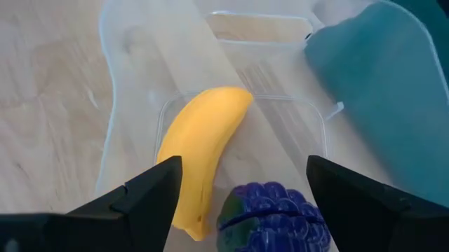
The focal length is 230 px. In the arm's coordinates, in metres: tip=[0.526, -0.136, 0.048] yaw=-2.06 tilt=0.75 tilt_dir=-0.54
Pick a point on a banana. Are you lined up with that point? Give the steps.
Banana: pixel (205, 124)
Spot straight below the gripper: (239, 183)
Offset right in the image ≈ -0.021 m
Offset up in the image ≈ 0.025 m
Image right, in the arm's axes = (cos(yaw), sin(yaw)) = (cos(-2.06), sin(-2.06)) = (-0.470, -0.883)
Image up, in the arm's axes = (-sin(yaw), cos(yaw)) = (0.883, -0.470)
Move = offset right × image right + offset up × image up = -0.021 × (-0.470, -0.883) + 0.025 × (0.883, -0.470) = (0.032, 0.007) m
Target = tip + move = (0.526, -0.136) + (0.032, 0.007) = (0.558, -0.129) m
Length of the move = √(0.032² + 0.007²) = 0.033 m
Lined up (within 0.02 m)? 0.033 ≥ 0.02, so no
